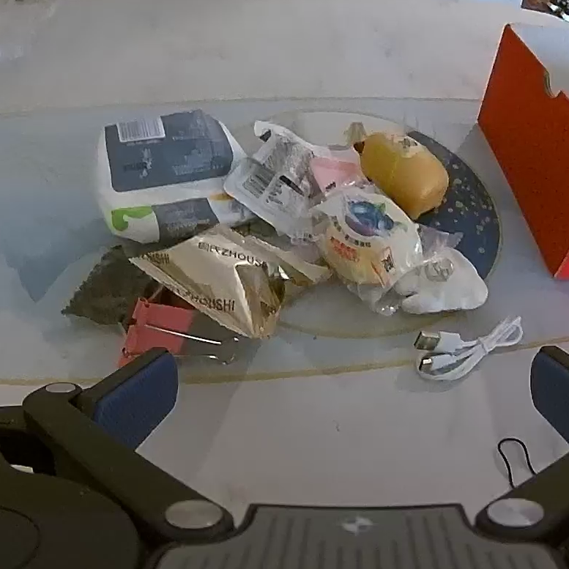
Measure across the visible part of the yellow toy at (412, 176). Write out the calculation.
Real size ≈ 7.8 cm
Endpoints: (366, 135), (441, 203)
Size in pixels = √((441 − 366)² + (203 − 135)²) = 101 px
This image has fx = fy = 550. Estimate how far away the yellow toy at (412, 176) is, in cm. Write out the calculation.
Distance = focal length × real size ÷ size in pixels = 550 × 7.8 ÷ 101 = 42.5 cm
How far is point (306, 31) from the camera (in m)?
0.63
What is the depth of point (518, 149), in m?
0.44
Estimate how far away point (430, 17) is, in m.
0.70
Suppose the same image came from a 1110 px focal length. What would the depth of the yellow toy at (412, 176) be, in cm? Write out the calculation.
Distance = focal length × real size ÷ size in pixels = 1110 × 7.8 ÷ 101 = 85.7 cm
